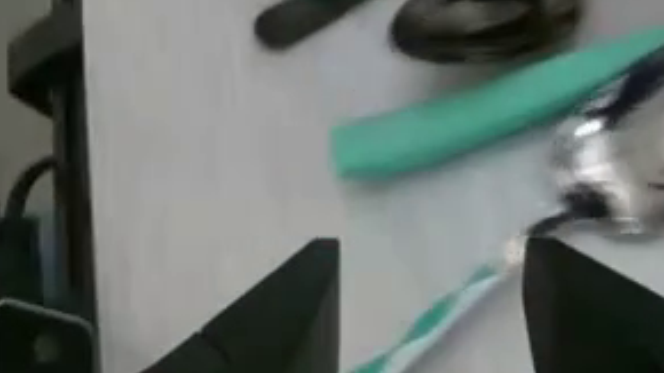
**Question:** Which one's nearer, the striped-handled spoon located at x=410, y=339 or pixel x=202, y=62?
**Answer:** the striped-handled spoon located at x=410, y=339

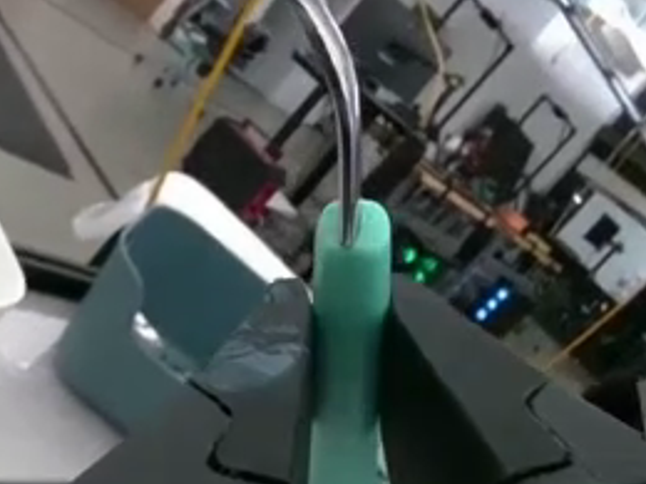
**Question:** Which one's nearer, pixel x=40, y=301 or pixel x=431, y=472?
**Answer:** pixel x=431, y=472

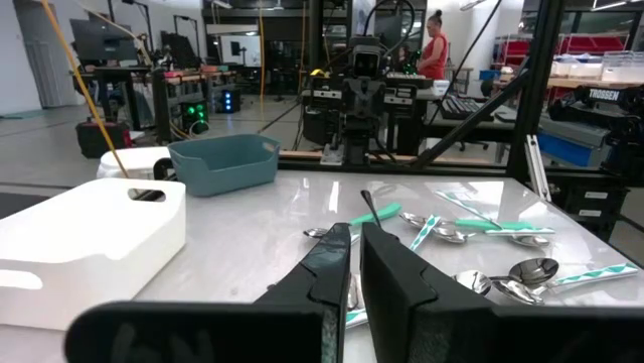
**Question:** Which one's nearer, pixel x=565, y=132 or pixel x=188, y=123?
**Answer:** pixel x=565, y=132

